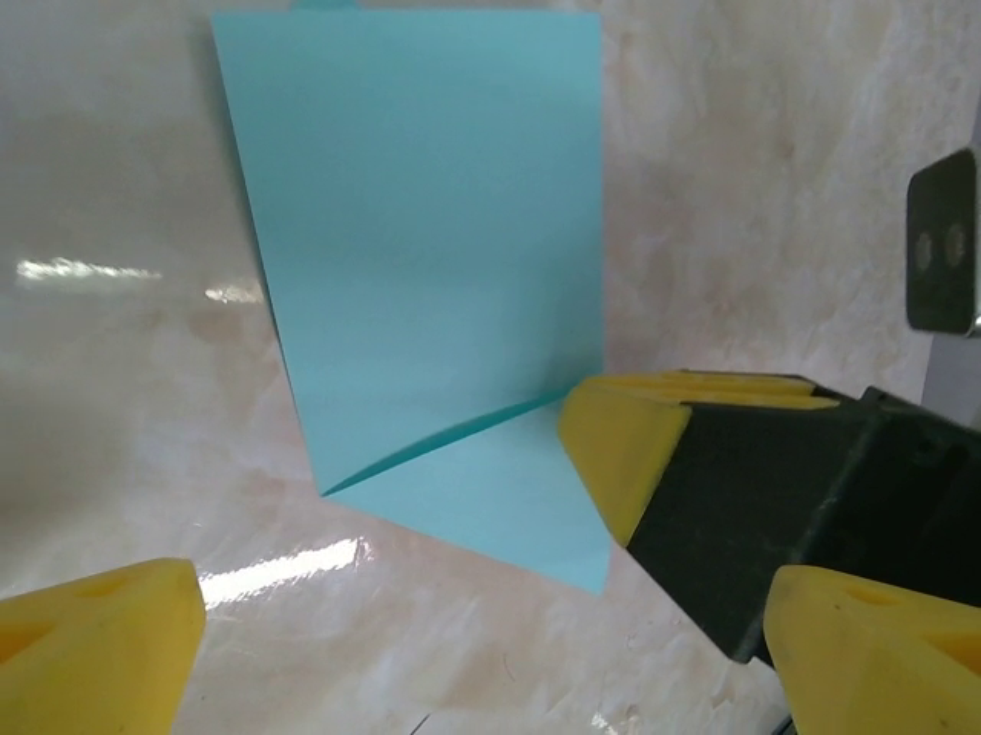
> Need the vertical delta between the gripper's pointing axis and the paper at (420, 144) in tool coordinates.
Up by 2.3 inches.
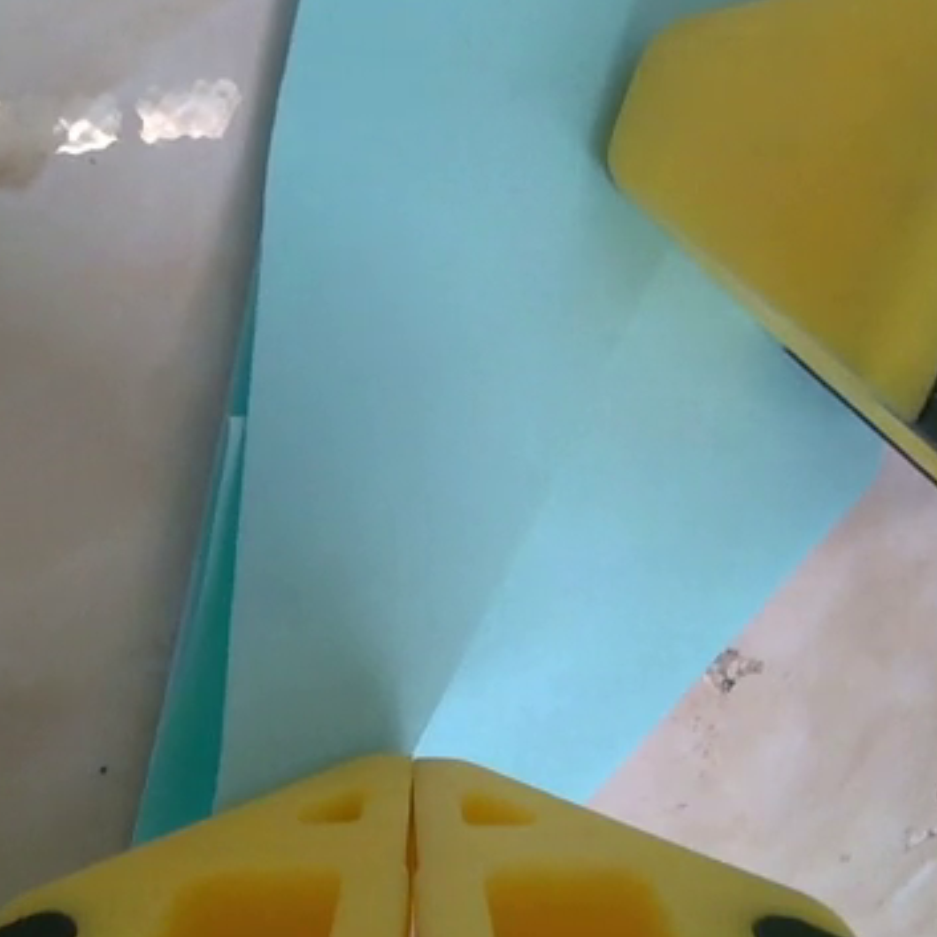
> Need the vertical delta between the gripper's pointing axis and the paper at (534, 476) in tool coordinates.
Up by 0.8 inches.
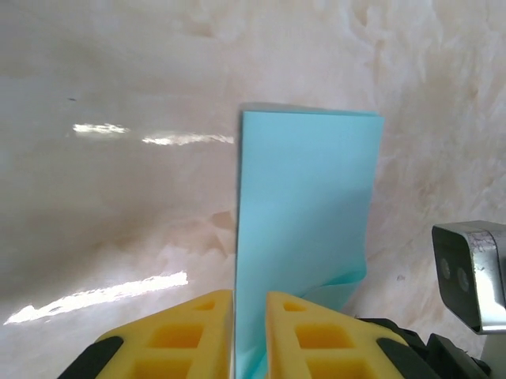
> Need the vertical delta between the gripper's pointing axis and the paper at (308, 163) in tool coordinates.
Up by 0.7 inches.
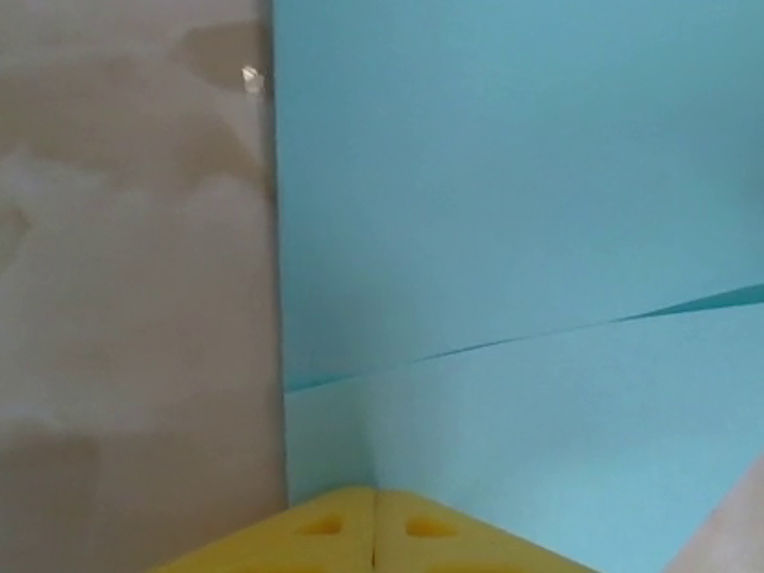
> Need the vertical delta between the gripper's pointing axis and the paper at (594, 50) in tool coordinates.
Up by 2.2 inches.
